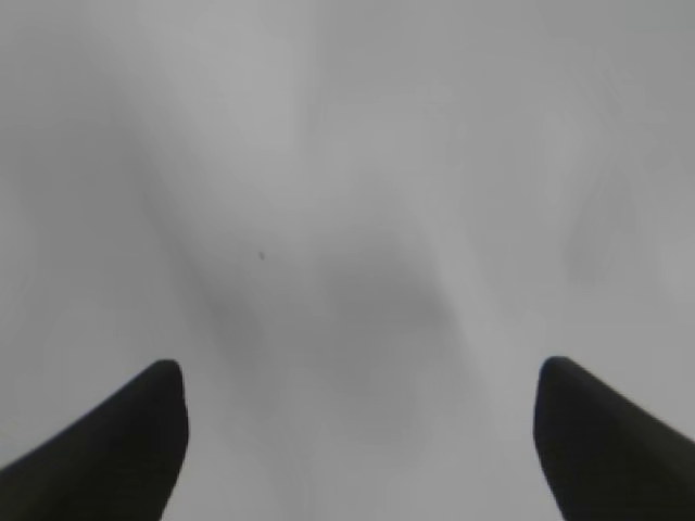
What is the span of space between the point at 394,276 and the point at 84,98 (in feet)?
0.484

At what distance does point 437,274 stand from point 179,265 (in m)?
0.104

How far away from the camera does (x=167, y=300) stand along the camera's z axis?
0.220 metres

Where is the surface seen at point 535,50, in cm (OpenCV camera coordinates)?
(5.6, -5.7, 15.9)

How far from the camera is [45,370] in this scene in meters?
0.252

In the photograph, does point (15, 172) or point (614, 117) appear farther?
point (15, 172)

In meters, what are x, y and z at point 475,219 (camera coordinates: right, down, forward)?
(0.041, -0.007, 0.172)

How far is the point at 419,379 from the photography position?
187 millimetres

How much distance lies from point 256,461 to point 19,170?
164mm

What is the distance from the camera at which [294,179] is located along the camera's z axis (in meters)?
0.192

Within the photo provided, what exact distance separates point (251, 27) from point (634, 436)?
0.560 ft

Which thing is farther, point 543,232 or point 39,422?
point 39,422

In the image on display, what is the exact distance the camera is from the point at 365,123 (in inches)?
7.09

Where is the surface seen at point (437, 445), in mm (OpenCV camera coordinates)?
(31, 71, 189)

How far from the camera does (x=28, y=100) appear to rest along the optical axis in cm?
23.2

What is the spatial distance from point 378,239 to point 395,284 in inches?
0.67

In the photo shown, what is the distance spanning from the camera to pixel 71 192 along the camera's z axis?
23.0 cm

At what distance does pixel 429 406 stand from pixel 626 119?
11.1 centimetres

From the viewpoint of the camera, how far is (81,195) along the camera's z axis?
0.750 ft

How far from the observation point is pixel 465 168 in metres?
0.171

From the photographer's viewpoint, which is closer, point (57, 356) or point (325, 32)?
point (325, 32)
